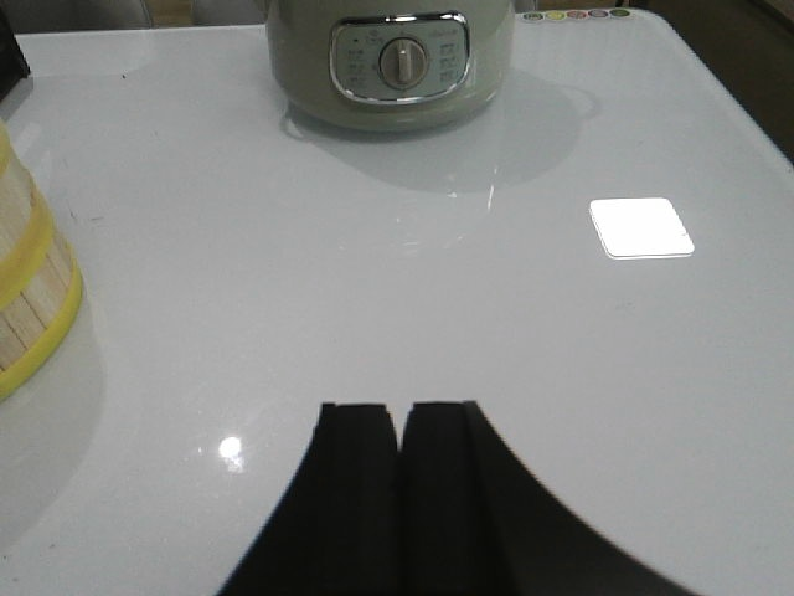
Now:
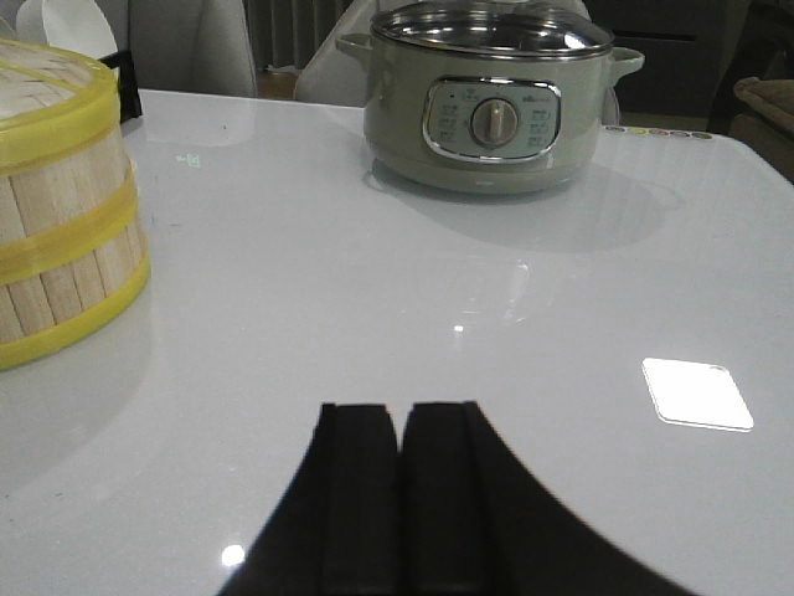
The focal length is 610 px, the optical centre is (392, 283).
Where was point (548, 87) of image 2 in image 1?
[453, 18]
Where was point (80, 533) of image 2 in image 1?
[80, 577]
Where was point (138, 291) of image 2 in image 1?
[76, 309]
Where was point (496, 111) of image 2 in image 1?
[403, 51]
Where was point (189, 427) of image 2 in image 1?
[156, 453]
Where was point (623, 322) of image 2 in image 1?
[544, 264]
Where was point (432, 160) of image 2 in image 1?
[347, 107]
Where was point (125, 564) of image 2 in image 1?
out of view
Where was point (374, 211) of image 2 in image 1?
[297, 167]
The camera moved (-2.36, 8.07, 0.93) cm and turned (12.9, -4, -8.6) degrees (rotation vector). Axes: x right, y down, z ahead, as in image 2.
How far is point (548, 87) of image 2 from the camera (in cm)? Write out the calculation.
Match in image 1: (453, 18)
Lens distortion: small
Corrected for the turn = (453, 18) rotated by (-12.9, 4, 8.6) degrees = (518, 181)
Parallax in y = 181 - 87 = 94 px
Pixels from centre = 181 - 283 = -102 px
Depth = (focal length × move down - pixels from centre × move ahead) / parallax = (610 × 8.07 - (-102) × 0.93) / 94 = (4922.7 - (-94.86)) / 94 = 5017.56 / 94 = 53.4 cm
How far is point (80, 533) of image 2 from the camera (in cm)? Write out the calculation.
Match in image 1: (80, 577)
Lens distortion: small
Corrected for the turn = (80, 577) rotated by (-12.9, 4, 8.6) degrees = (39, 698)
Parallax in y = 698 - 533 = 165 px
Pixels from centre = 698 - 283 = 415 px
Depth = (focal length × move down - pixels from centre × move ahead) / parallax = (610 × 8.07 - 415 × 0.93) / 165 = (4922.7 - 385.95) / 165 = 4536.75 / 165 = 27.5 cm
